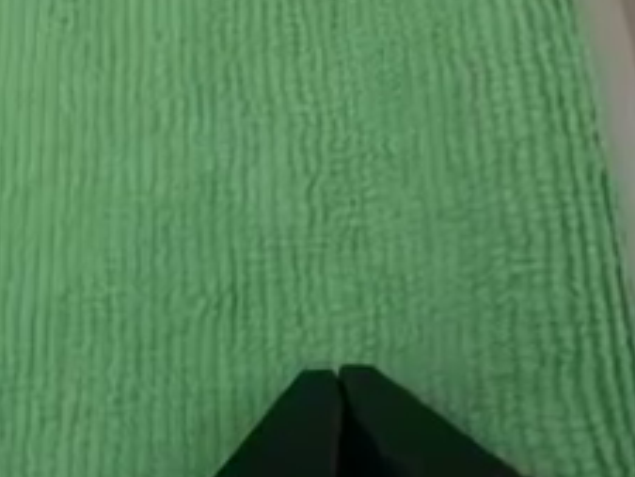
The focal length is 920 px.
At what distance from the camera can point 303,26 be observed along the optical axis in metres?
0.131

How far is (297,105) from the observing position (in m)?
0.127

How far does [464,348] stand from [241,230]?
0.033 meters

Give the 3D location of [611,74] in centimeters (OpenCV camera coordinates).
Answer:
(3.8, -2.2, 12.4)

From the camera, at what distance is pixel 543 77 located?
0.411 feet

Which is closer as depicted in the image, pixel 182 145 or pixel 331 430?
pixel 331 430

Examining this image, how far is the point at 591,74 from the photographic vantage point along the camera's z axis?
125 mm

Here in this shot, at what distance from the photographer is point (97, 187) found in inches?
4.87

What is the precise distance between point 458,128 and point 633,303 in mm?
32

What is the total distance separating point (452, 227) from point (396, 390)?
30 mm

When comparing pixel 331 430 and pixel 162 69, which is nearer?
pixel 331 430

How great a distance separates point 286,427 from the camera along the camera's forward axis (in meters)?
0.087

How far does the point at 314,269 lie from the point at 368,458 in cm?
3.7

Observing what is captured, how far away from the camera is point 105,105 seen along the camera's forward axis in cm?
12.7

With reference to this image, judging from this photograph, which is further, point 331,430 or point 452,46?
point 452,46

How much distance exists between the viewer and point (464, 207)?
0.120 metres

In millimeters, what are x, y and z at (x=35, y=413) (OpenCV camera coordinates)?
(-36, 22, 114)

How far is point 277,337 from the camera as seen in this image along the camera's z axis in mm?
116

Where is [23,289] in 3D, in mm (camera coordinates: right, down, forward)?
(-39, 7, 119)
